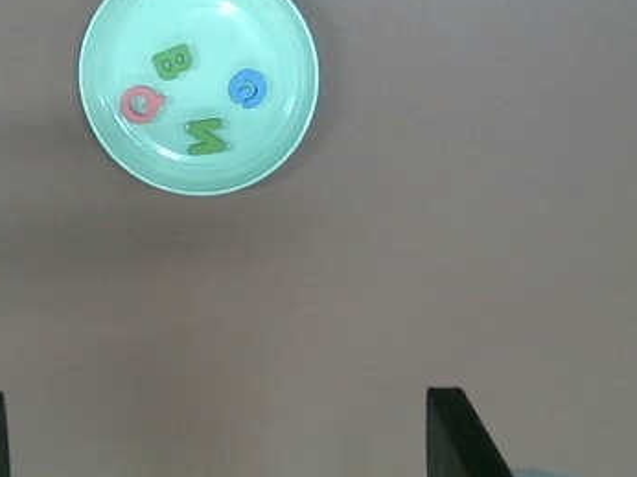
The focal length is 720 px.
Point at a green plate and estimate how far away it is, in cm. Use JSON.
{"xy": [199, 52], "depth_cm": 60.6}
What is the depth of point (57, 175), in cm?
63.1
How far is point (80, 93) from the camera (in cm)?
59.0
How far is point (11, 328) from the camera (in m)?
0.66
